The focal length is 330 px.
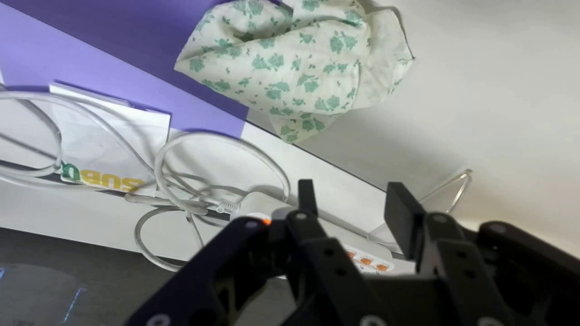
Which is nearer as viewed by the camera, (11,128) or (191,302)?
(191,302)

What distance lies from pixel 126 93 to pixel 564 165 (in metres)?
0.594

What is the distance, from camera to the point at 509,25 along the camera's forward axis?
333 millimetres

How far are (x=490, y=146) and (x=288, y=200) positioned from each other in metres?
0.291

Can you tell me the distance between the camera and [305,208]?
0.135 metres

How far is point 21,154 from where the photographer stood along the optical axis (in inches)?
17.08

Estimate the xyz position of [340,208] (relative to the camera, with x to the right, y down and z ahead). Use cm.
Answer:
(7.8, 7.1, 53.4)

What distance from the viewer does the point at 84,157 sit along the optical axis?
42.1cm

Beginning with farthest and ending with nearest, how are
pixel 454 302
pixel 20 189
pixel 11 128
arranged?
1. pixel 20 189
2. pixel 11 128
3. pixel 454 302

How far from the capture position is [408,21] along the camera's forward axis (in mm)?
327

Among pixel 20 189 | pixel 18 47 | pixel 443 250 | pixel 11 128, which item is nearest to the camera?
pixel 443 250

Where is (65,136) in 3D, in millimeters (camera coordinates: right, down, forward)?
(-274, -35, 402)

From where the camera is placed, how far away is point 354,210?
538 millimetres

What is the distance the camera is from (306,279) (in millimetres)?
100

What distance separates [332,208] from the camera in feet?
1.745

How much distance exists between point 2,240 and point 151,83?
1.423 ft

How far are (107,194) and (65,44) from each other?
238 millimetres

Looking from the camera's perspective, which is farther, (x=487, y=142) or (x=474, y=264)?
(x=487, y=142)

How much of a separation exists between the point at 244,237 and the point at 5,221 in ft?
2.044

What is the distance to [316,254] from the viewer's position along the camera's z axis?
0.314 feet

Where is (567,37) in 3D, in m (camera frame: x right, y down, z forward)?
(0.285, -0.132, 0.344)

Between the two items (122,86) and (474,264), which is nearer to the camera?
(474,264)

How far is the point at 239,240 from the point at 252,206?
358 mm
